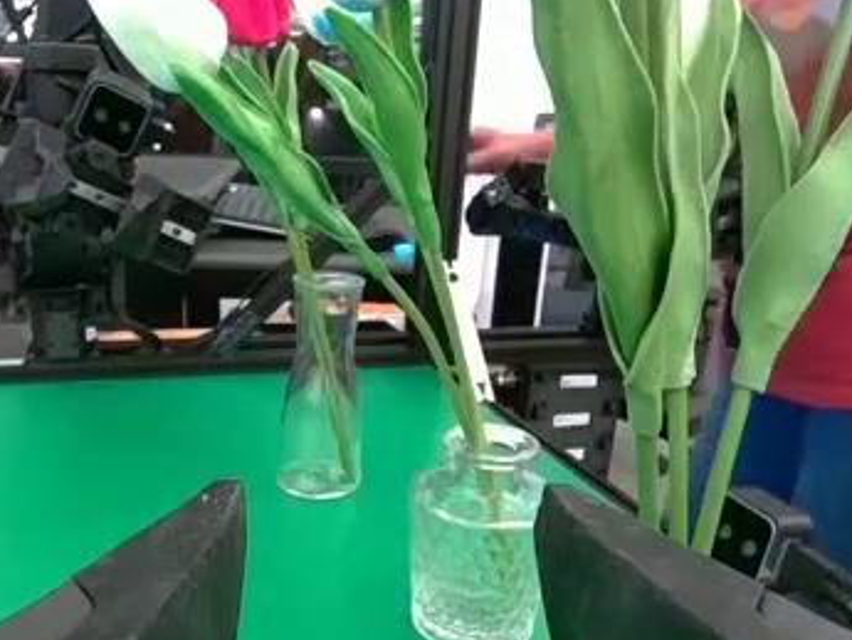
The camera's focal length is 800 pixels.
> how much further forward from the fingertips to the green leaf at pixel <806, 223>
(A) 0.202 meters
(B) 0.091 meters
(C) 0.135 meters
(B)
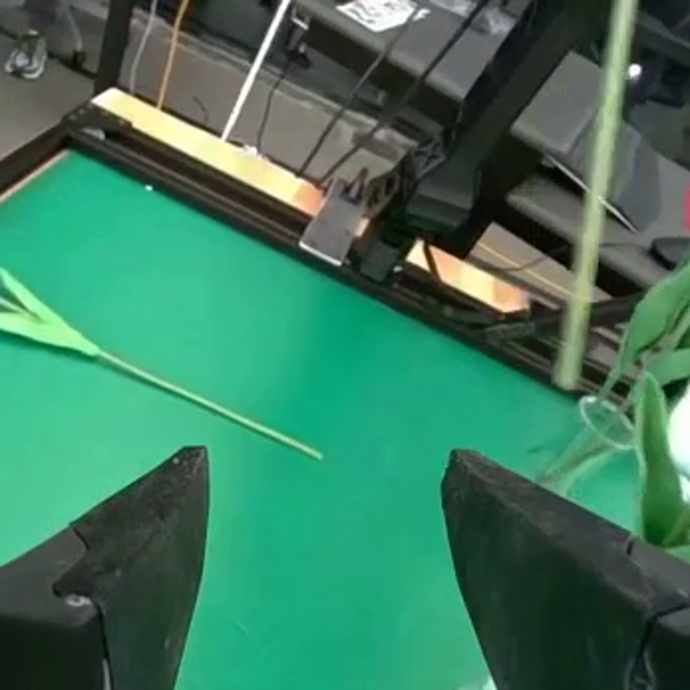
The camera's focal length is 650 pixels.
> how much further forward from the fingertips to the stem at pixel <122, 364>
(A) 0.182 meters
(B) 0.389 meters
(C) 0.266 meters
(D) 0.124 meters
(B)
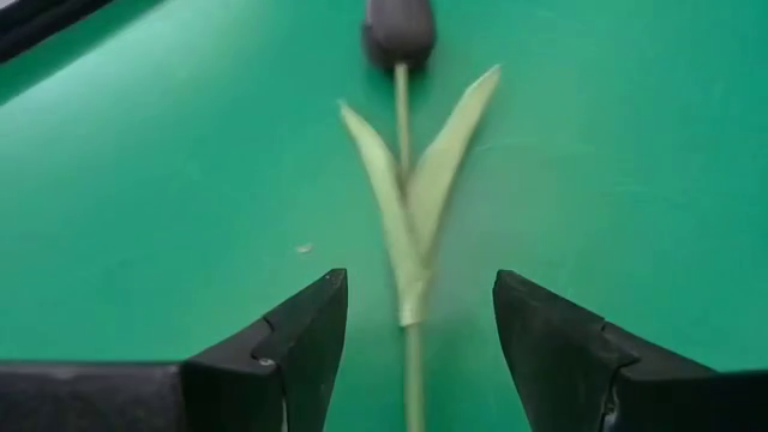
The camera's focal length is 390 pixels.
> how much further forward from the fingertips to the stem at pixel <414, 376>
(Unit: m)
0.016 meters
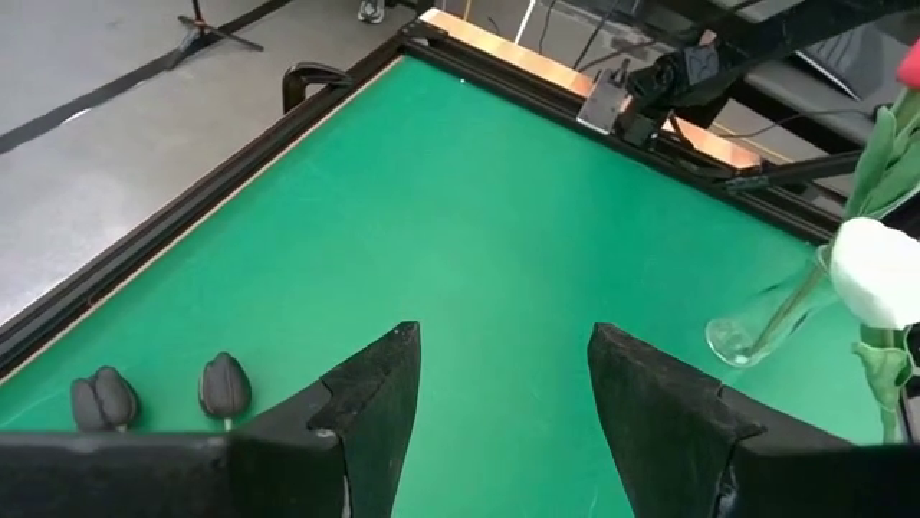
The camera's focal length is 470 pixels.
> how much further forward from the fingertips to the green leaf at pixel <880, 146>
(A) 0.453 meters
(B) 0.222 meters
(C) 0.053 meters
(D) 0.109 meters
(B)
